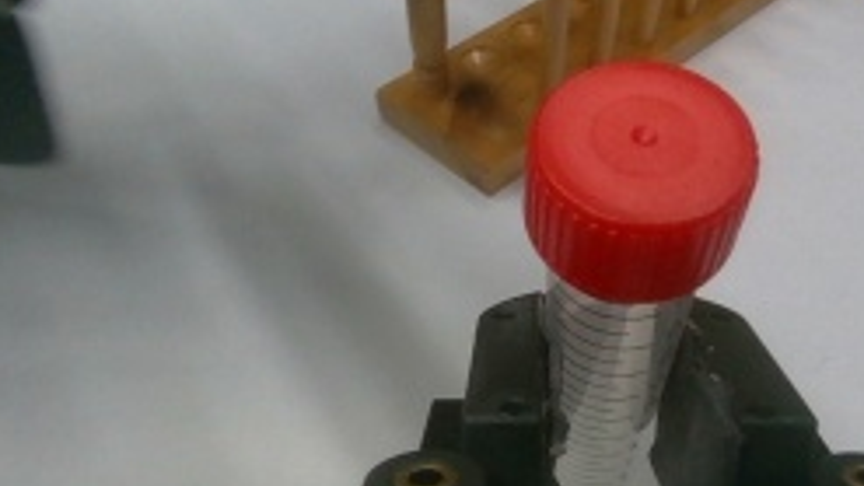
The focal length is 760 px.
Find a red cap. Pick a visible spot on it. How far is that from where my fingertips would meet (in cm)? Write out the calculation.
Where the fingertips would meet: at (590, 365), depth: about 11.2 cm
Red cap: at (641, 180), depth: about 5.6 cm
Forward = object depth - fingertip depth = 5.6 - 11.2 = -5.6 cm
Right of the fingertips: about -0.1 cm
Down from the fingertips: about -1.7 cm
Total distance = sqrt(forward^2 + right^2 + down^2) = sqrt((-5.6)^2 + (-0.1)^2 + (-1.7)^2) = 5.9 cm
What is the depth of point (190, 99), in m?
0.328
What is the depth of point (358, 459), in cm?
22.7
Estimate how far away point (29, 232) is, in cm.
27.7
